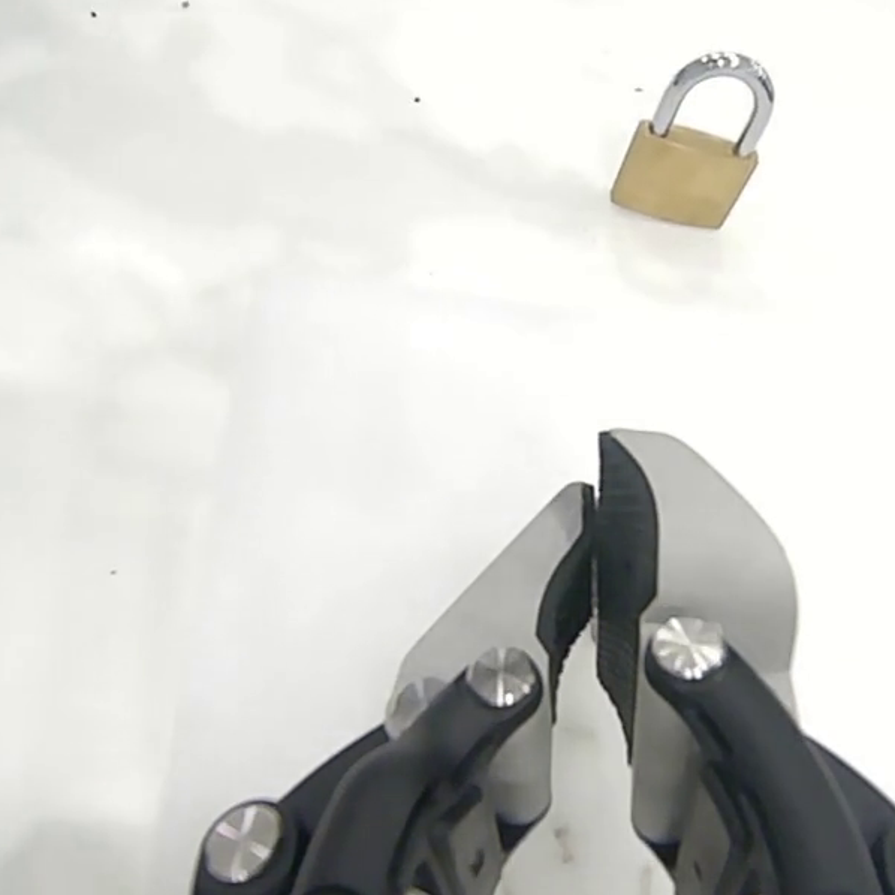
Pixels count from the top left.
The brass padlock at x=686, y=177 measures 4.1cm across.
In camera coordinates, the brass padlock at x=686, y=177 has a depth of 25.4cm.
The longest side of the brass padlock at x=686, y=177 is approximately 6.0cm.
